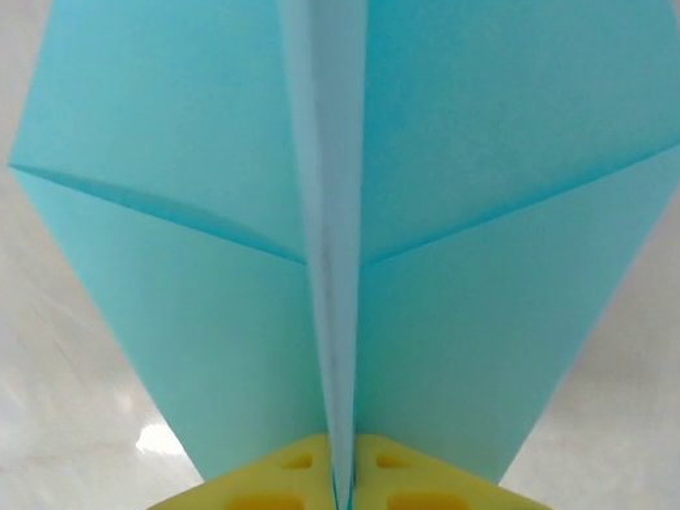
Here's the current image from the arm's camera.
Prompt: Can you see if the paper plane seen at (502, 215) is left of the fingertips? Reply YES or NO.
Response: NO.

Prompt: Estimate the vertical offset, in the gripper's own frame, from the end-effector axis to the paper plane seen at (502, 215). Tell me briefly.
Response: It's 0.044 metres up.

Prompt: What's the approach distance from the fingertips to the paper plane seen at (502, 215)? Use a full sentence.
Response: In the gripper's forward direction, the gap from the tips to the paper plane seen at (502, 215) measures 0.011 metres.

